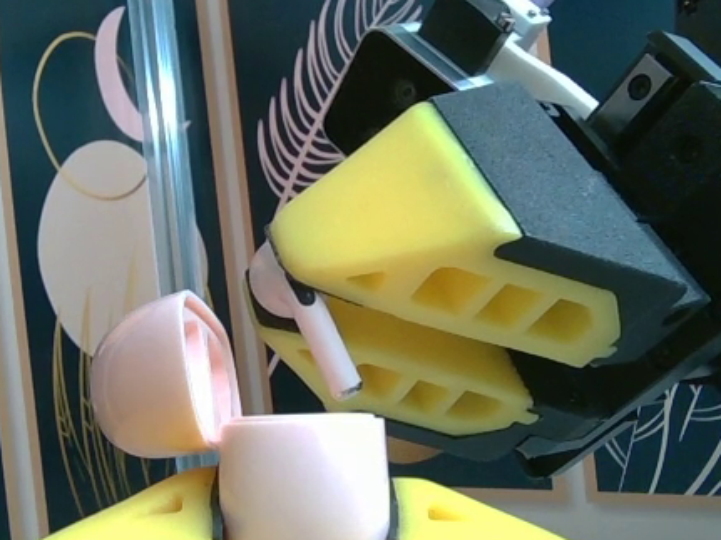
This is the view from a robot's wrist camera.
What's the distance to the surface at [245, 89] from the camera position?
It's roughly 78 centimetres from the lens.

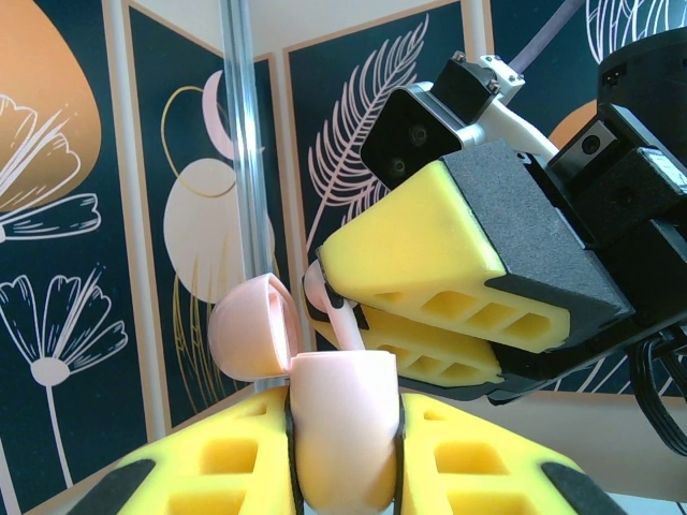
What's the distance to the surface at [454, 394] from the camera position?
It's roughly 14 centimetres from the lens.

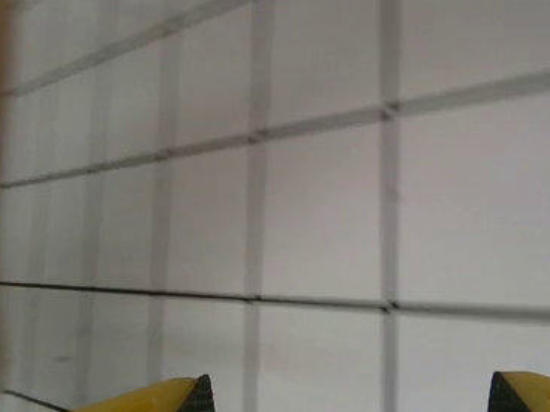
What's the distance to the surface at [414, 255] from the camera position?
It's roughly 28 centimetres from the lens.

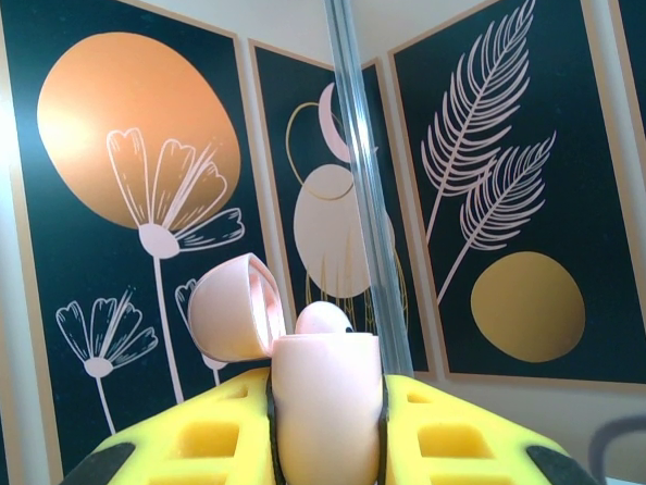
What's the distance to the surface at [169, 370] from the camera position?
It's roughly 52 centimetres from the lens.

